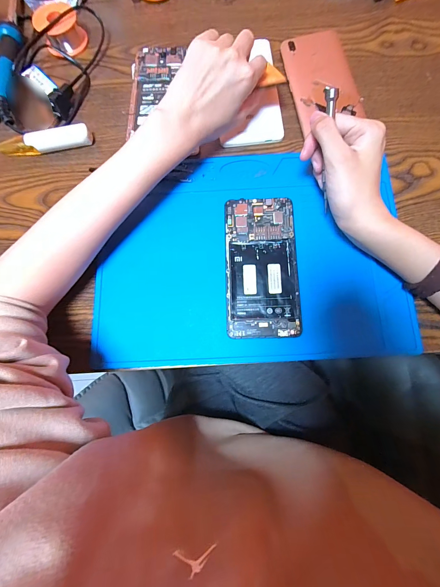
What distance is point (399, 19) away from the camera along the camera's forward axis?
332mm

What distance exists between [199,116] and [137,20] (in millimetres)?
256

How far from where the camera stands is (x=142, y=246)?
0.990 ft

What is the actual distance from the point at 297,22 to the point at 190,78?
232 millimetres

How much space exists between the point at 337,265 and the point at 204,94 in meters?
0.212

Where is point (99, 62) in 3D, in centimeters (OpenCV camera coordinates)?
(-15.7, -30.6, 35.7)

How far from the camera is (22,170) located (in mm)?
332

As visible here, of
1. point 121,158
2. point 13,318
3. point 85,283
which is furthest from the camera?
point 85,283

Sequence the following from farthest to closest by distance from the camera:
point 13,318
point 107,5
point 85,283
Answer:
1. point 107,5
2. point 85,283
3. point 13,318

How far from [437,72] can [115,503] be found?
1.814 feet

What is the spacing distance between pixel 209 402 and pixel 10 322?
0.350 meters

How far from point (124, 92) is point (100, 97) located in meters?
0.031

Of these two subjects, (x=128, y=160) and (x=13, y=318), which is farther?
(x=128, y=160)

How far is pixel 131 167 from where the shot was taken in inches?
9.93

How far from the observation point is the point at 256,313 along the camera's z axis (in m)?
0.269

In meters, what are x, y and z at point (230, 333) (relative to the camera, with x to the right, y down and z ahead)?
(0.012, 0.039, 0.268)

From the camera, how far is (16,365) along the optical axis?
0.185 m

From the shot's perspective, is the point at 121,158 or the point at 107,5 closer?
the point at 121,158

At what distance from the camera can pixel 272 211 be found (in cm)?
28.4

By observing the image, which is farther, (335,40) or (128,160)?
(335,40)

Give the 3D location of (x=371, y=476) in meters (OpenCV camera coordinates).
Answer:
(0.165, 0.197, 0.290)

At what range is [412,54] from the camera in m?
0.322

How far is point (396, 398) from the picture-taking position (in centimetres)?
45.9
